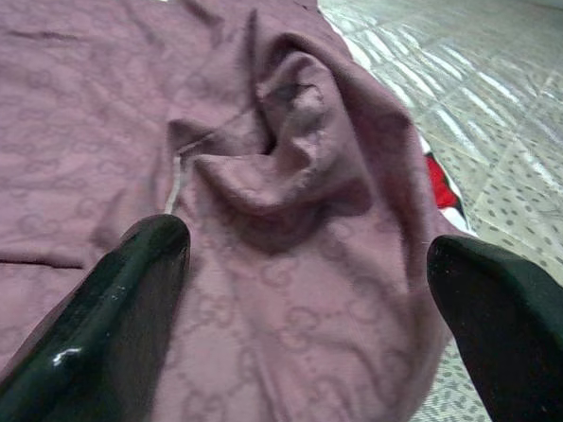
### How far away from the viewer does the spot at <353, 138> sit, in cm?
Roughly 13.0 cm

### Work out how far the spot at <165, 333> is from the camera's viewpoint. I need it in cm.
Roughly 8.7 cm

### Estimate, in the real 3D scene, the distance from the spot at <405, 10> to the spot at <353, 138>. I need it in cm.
Roughly 83.0 cm

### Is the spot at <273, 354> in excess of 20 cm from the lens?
No

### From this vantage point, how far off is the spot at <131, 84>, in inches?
Roughly 11.2 in

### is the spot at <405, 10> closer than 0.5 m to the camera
No

